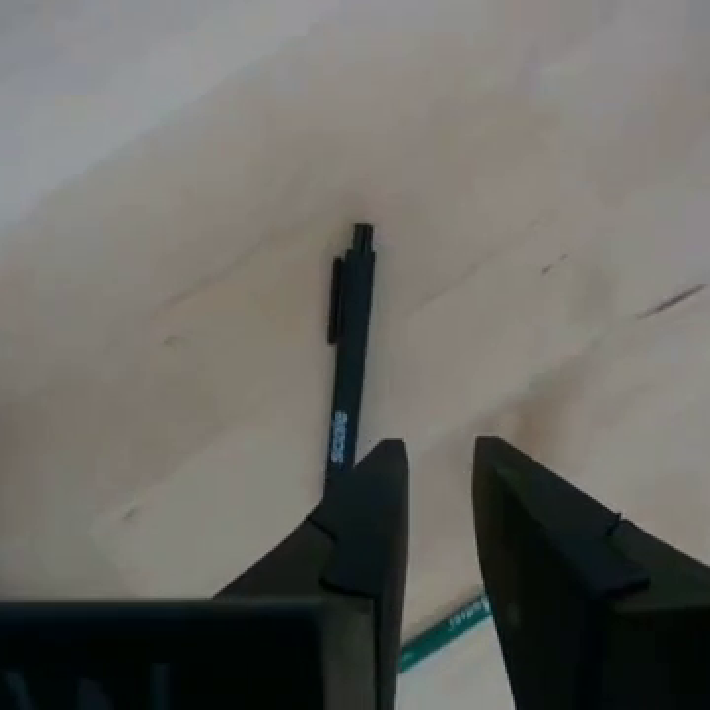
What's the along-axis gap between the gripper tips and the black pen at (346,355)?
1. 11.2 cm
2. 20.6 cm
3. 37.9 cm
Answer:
1
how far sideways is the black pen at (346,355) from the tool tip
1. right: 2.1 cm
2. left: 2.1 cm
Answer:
2
